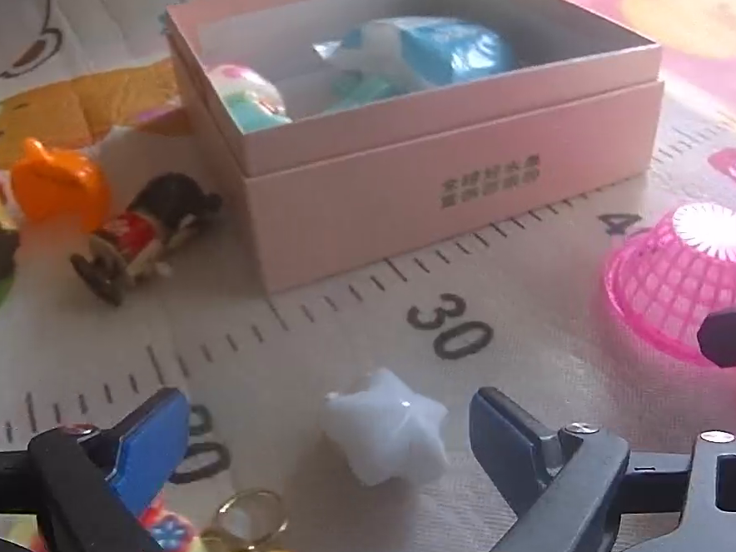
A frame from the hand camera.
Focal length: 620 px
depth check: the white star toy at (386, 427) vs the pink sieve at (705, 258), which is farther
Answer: The pink sieve
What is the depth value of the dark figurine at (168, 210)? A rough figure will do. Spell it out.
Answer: Two hundred fifty-six millimetres
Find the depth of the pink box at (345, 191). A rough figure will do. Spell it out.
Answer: Two hundred twenty-three millimetres
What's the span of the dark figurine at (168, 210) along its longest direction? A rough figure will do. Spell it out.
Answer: Sixty-five millimetres
